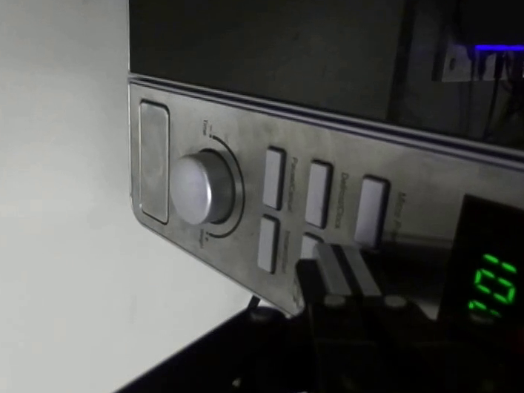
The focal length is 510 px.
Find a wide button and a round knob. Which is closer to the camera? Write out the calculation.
Wide button: pixel (372, 210), depth ≈ 15.9 cm
Round knob: pixel (201, 187), depth ≈ 20.9 cm
Compare the depths: 15.9 < 20.9
Answer: wide button
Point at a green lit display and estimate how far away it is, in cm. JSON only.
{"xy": [499, 273], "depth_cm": 13.3}
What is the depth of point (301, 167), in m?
0.179
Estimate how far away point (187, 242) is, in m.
0.244
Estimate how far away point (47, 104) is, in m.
0.251
